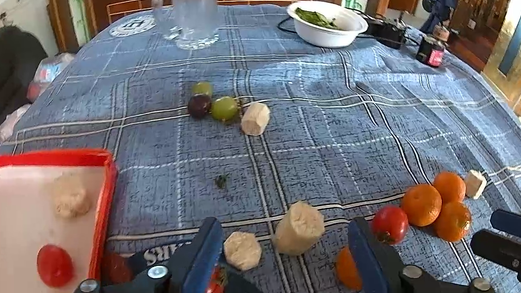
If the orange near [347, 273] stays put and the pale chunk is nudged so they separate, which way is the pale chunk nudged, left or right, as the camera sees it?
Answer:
left
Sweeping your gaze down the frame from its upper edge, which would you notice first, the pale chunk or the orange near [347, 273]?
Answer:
the pale chunk
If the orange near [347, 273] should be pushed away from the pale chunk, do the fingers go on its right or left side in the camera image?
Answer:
left
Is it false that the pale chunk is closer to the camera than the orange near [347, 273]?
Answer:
yes
